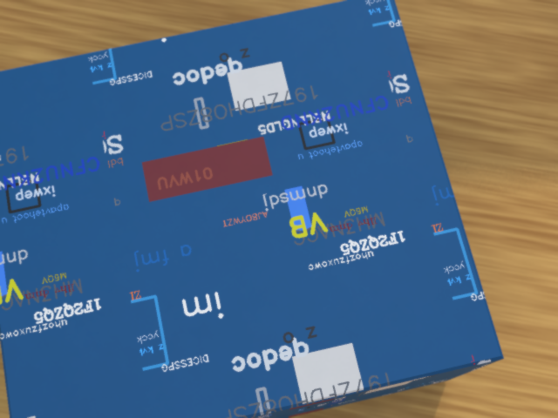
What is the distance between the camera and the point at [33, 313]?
Depth: 21.3 cm.
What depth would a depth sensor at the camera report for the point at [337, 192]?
Roughly 22.3 cm.
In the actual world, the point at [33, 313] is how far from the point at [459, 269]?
My estimate is 11.6 cm.
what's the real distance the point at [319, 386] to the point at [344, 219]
About 4.6 cm.
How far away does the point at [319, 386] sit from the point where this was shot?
20.7 cm or so.
